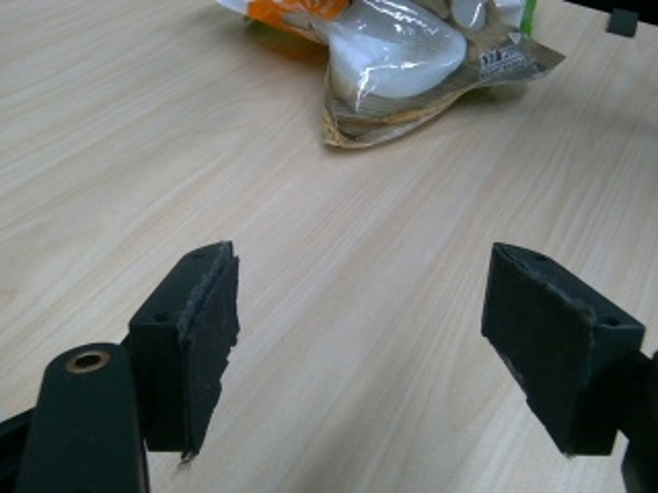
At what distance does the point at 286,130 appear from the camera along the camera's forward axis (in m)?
0.253

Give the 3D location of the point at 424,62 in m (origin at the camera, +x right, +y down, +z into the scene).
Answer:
(0.052, -0.101, 0.246)

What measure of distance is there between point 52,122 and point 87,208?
0.255 feet

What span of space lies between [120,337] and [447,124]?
0.207 m

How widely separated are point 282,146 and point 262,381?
13.2 cm

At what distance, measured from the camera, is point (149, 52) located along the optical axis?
11.83 inches

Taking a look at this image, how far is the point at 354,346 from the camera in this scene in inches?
6.77

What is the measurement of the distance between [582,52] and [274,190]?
266 mm

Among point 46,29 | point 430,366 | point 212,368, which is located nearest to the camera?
point 212,368

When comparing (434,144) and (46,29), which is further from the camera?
(46,29)

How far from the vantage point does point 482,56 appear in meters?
0.253

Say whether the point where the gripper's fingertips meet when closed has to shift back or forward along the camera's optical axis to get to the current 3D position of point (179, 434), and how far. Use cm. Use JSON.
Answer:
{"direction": "back", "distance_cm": 4.3}

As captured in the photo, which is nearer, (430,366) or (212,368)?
(212,368)

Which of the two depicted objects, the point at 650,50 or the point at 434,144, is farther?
the point at 650,50

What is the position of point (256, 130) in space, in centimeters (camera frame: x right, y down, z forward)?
(-4.1, -6.6, 25.2)

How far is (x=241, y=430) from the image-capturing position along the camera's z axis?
150mm

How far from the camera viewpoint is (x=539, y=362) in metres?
0.082

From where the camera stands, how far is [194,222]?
0.679 feet

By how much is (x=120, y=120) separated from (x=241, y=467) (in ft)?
0.664

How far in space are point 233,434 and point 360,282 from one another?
3.08 inches

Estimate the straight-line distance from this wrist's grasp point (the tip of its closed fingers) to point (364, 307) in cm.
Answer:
7.2

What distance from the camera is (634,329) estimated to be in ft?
0.225

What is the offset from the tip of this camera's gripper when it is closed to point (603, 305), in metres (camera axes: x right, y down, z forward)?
(0.038, 0.002, -0.039)

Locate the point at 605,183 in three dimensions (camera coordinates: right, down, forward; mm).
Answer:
(147, -33, 238)

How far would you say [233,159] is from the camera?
23.6 cm

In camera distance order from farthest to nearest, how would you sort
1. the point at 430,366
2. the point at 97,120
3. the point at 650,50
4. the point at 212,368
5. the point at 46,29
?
the point at 650,50, the point at 46,29, the point at 97,120, the point at 430,366, the point at 212,368

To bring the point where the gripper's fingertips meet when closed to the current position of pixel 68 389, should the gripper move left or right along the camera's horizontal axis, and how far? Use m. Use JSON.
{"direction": "left", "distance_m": 0.044}
